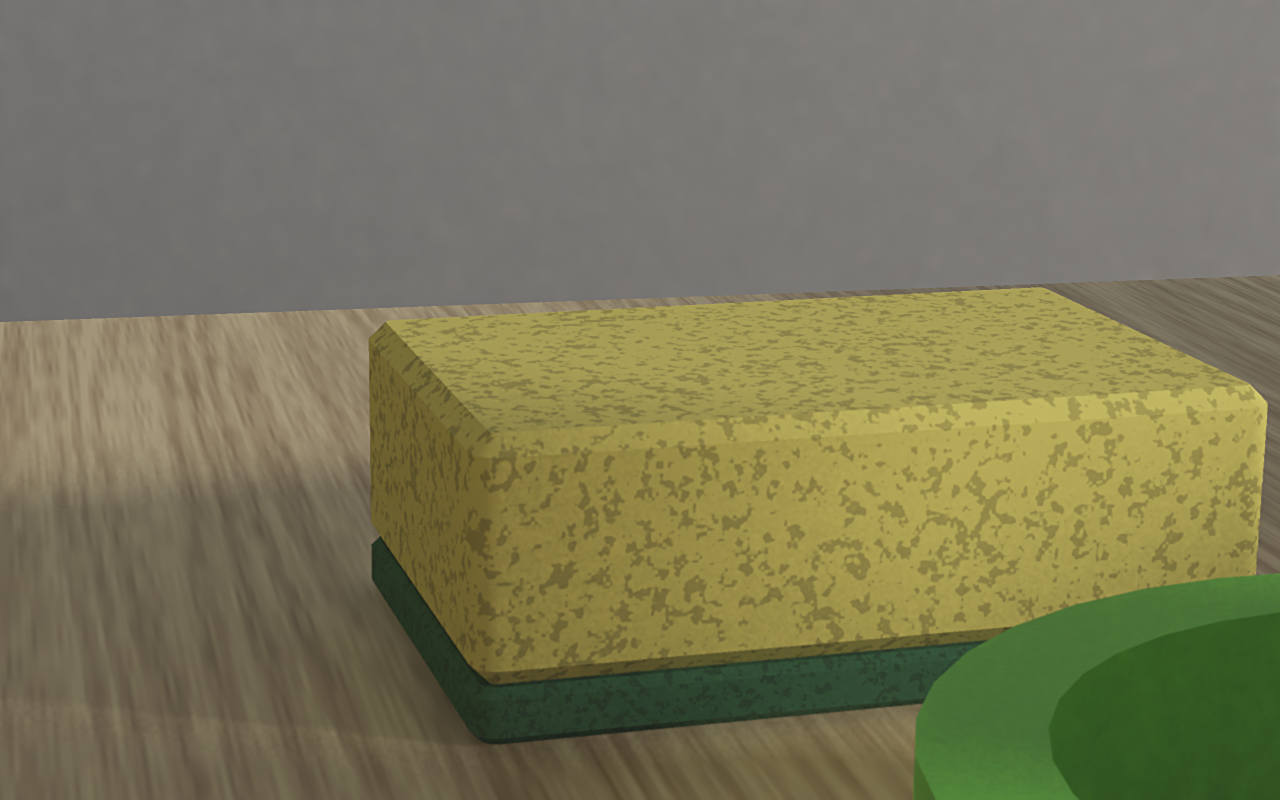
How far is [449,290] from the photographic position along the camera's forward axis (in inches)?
128.56

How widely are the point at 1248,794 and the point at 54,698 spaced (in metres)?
0.121

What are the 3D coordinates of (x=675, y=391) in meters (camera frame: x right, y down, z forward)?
(0.004, -0.001, 0.278)

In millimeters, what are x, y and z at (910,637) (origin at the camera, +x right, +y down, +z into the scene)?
(28, 24, 277)

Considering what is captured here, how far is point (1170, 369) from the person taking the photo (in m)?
0.290

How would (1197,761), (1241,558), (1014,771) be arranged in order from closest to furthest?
(1014,771) < (1197,761) < (1241,558)

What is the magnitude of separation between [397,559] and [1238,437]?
9.2 cm

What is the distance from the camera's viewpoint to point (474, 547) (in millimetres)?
263

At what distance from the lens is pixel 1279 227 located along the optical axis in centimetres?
294.7

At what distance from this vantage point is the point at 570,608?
265 mm

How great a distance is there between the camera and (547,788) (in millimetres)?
257

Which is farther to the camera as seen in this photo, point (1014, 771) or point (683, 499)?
point (683, 499)

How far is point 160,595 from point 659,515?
0.245ft

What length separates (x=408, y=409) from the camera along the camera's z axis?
28.8cm

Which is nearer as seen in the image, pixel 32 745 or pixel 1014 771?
pixel 1014 771

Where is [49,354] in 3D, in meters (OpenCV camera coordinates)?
(-0.094, -0.007, 0.429)

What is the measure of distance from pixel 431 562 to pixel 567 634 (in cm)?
2.2

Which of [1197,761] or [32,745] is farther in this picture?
[32,745]

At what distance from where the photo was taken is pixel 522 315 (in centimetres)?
31.3

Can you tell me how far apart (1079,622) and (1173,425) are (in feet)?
0.176

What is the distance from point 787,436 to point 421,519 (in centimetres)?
4.3

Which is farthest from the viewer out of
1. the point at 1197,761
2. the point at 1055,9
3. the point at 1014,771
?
the point at 1055,9

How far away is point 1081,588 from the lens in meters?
0.281
